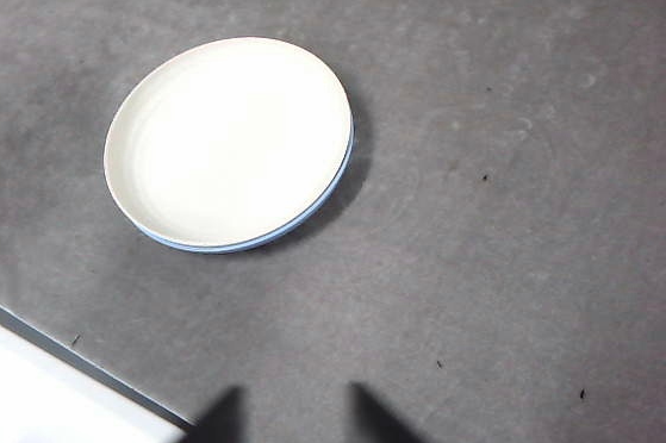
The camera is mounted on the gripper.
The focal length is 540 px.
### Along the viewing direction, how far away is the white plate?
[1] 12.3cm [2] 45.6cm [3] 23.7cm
2

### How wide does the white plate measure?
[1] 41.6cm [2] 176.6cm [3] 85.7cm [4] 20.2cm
4

